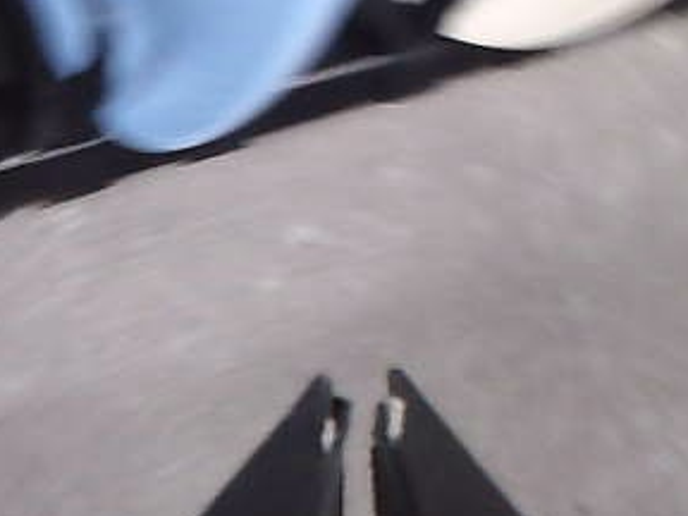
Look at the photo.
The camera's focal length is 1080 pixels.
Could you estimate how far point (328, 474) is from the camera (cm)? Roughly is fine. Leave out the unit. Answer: 11
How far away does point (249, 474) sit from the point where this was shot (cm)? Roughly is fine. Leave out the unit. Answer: 10
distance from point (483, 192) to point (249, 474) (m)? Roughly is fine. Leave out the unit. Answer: 0.31
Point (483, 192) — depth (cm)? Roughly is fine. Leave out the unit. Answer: 41
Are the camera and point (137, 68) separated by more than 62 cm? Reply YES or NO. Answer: NO
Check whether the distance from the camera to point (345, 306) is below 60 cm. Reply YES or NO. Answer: YES
